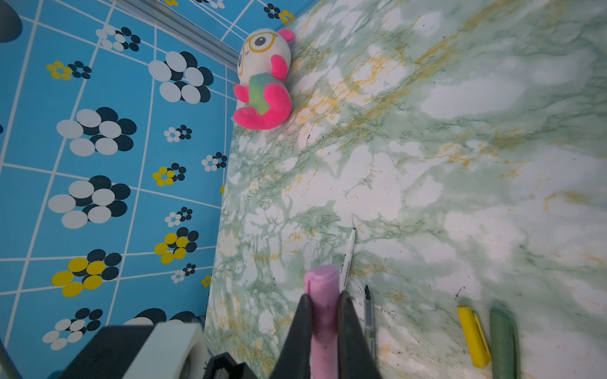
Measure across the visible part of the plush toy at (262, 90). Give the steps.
True size ≈ 18.0 cm
Opposite edges: (262, 129), (264, 29)
Apparent size = sqrt((264 - 262)^2 + (129 - 29)^2) = 100 px
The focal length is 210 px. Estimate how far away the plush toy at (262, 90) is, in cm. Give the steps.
Depth = focal length * true size / apparent size = 210 * 18.0 / 100 = 37.8 cm
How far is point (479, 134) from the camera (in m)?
0.201
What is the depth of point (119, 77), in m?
0.477
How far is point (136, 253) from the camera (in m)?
0.509
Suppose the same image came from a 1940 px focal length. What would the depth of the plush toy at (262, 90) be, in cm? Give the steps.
Depth = focal length * true size / apparent size = 1940 * 18.0 / 100 = 349.2 cm
